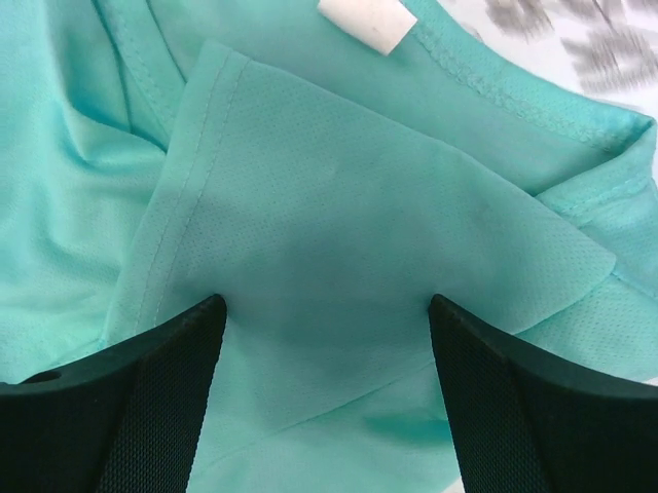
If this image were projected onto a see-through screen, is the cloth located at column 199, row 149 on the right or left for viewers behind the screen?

right

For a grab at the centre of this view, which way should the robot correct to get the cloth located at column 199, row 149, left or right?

left

